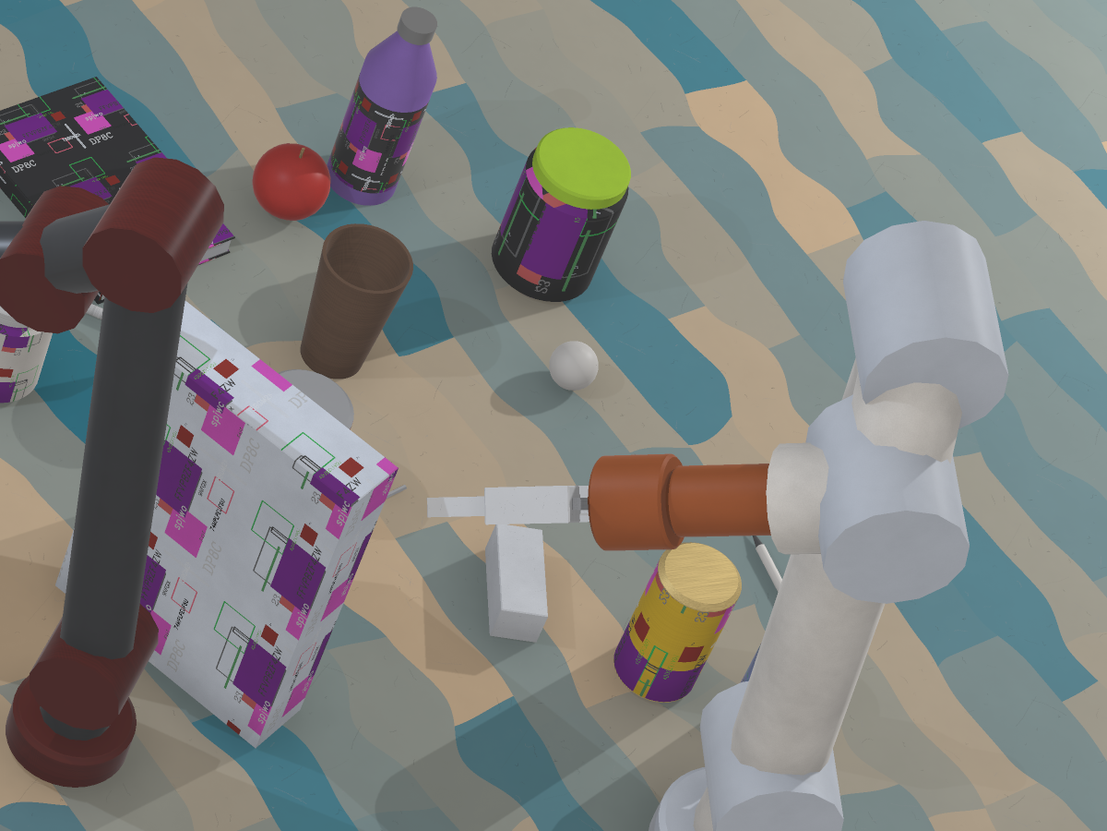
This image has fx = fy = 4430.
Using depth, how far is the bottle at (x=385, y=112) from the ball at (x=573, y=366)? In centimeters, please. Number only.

26

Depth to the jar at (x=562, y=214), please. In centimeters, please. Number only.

356

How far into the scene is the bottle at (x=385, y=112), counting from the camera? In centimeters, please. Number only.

357

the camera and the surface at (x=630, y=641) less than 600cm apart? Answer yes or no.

yes

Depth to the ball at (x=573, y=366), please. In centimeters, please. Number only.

355

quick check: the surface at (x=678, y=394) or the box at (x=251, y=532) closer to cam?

box at (x=251, y=532)

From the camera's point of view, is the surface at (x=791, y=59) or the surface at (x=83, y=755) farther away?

surface at (x=791, y=59)

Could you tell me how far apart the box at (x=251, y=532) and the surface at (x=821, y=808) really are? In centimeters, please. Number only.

46

